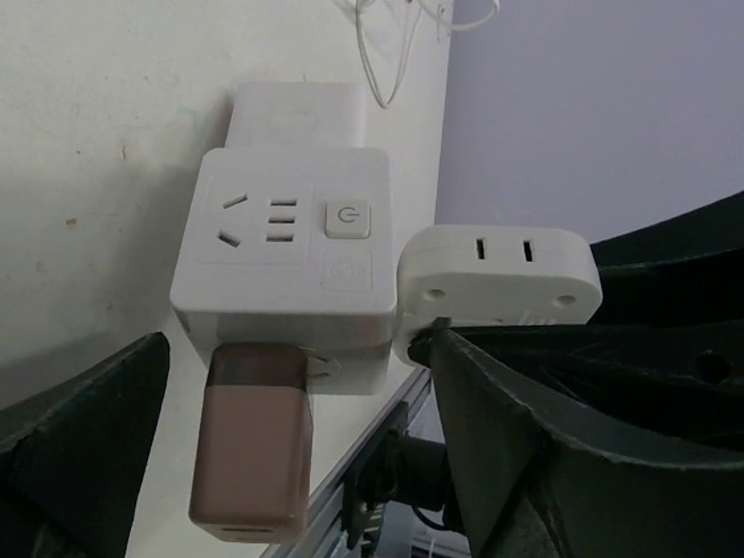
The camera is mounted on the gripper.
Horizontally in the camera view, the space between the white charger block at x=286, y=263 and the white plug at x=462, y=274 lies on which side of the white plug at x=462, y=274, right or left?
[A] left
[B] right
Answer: [A]
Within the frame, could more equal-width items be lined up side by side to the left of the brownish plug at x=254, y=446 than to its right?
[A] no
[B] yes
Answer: [A]
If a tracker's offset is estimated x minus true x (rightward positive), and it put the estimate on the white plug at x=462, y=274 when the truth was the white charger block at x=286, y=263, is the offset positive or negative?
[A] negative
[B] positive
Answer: [B]
